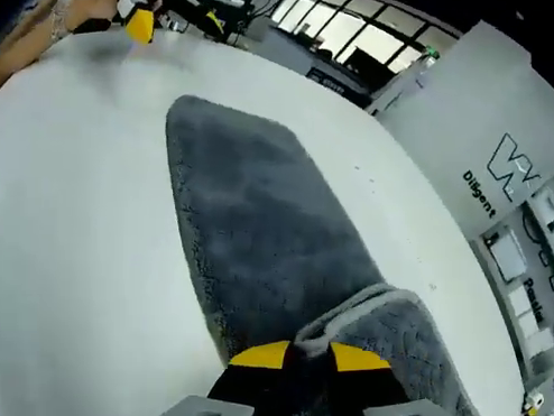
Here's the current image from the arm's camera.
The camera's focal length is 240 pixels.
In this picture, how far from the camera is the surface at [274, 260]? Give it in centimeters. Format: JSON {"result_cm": 16.3}
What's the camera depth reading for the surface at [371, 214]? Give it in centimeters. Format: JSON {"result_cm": 30.4}
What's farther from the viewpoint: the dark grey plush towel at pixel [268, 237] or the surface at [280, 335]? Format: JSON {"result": "dark grey plush towel at pixel [268, 237]"}
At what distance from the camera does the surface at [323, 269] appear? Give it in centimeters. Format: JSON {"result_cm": 18.1}
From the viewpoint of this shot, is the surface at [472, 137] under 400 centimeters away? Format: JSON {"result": true}
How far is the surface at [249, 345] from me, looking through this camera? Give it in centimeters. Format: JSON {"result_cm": 11.3}
